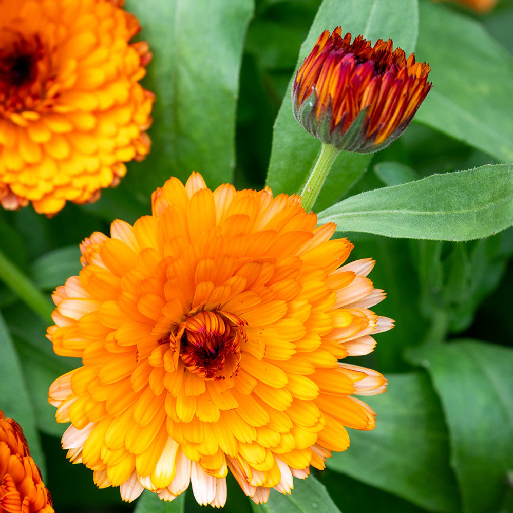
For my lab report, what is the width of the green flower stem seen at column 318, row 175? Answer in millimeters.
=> 3mm.
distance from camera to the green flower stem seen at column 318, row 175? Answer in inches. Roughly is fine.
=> 7in.
